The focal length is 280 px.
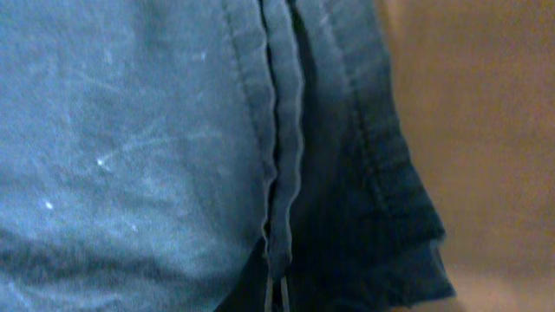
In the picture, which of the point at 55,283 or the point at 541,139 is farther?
the point at 55,283

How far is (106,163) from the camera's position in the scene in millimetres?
100

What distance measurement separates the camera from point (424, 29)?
0.273 feet

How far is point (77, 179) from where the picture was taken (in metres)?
0.10

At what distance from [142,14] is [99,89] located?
0.098 ft

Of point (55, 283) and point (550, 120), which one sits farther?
point (55, 283)

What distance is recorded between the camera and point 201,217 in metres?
0.10

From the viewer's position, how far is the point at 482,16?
81mm

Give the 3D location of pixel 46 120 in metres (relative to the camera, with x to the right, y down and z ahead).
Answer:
(-0.081, -0.012, 0.099)

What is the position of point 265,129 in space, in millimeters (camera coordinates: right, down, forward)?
(-3, -9, 96)

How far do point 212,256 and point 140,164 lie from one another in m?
0.04

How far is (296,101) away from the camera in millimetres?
94

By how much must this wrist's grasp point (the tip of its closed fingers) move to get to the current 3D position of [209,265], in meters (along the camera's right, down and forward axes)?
(-0.024, 0.005, 0.007)

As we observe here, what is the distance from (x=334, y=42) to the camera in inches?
3.48

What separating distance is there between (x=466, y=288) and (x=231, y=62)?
10.9cm

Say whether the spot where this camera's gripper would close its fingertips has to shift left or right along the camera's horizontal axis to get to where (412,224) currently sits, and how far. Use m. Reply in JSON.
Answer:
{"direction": "right", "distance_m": 0.045}

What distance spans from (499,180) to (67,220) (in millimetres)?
150

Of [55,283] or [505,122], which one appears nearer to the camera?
[505,122]

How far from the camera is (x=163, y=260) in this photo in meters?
0.10

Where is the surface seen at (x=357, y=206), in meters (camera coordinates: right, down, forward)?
(0.028, 0.018, 0.095)

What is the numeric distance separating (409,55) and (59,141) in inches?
4.78

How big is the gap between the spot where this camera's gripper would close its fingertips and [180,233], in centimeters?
3.5

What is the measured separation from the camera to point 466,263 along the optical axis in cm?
9.2

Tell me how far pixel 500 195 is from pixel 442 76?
0.04 m
